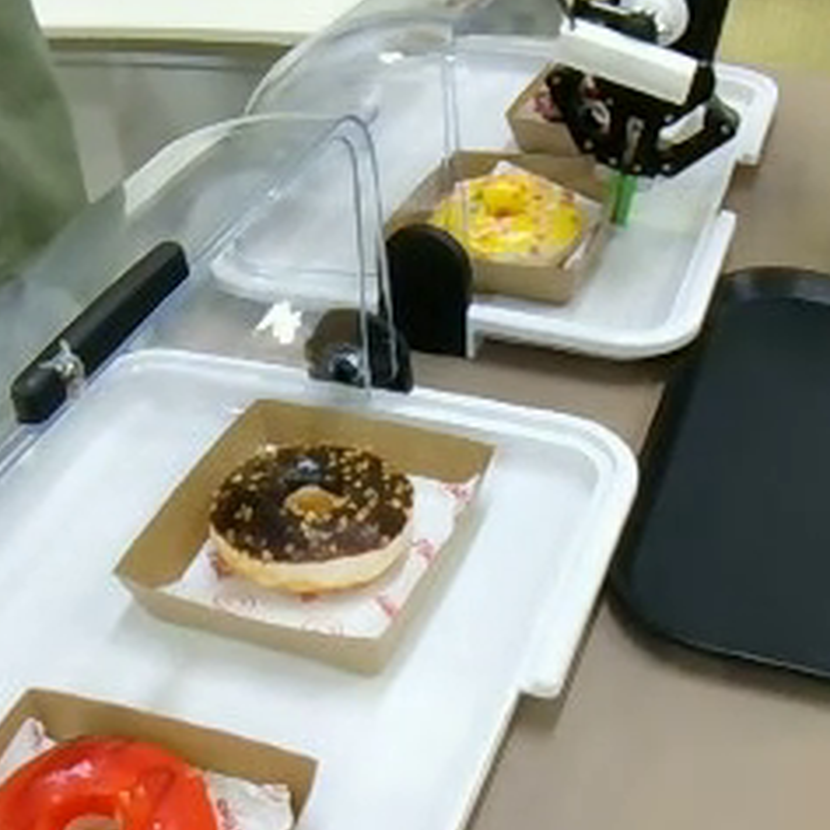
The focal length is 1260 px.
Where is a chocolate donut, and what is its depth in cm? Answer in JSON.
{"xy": [309, 520], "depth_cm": 57.3}
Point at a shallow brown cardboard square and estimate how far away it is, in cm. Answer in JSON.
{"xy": [429, 453], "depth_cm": 62.1}
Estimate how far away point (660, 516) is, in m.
0.607
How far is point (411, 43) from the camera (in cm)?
65.9
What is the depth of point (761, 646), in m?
0.543
